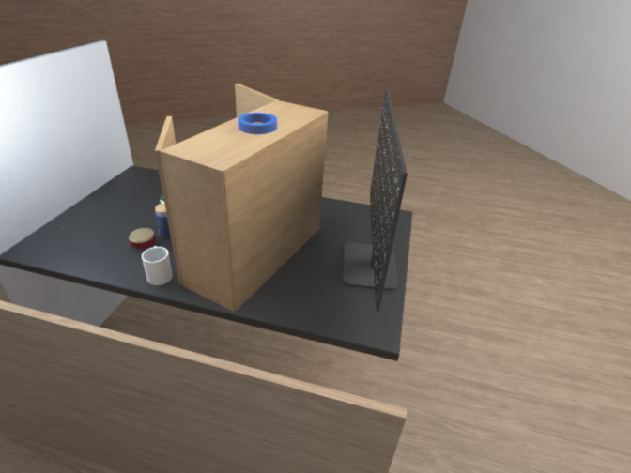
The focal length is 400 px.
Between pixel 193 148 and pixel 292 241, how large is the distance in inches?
18.57

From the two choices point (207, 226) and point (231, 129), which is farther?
point (231, 129)

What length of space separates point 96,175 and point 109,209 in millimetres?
215

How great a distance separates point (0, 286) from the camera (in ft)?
6.490

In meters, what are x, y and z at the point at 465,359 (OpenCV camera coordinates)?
(0.654, 0.541, 1.796)

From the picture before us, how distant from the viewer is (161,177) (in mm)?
987

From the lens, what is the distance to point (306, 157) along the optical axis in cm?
120.7

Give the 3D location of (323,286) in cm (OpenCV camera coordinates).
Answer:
(2.3, 15.3, 122.9)

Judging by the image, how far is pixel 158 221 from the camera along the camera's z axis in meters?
1.344

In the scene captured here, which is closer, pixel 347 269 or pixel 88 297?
pixel 347 269

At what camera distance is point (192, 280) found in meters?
1.150

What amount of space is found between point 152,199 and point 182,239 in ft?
2.033

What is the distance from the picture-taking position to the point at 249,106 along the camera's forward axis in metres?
1.435

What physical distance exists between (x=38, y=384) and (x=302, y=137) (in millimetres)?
1028

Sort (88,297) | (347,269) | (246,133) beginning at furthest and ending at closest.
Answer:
1. (88,297)
2. (347,269)
3. (246,133)

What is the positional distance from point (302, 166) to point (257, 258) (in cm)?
30.7

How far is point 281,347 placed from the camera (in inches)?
70.17

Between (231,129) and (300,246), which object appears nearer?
(231,129)

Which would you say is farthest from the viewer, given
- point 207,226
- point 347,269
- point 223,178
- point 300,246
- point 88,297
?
point 88,297

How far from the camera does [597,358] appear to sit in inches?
73.00

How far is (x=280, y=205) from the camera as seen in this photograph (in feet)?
3.795

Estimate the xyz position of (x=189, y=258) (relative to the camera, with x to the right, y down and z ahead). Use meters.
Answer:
(-0.351, 0.061, 1.103)

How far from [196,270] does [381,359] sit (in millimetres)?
1001
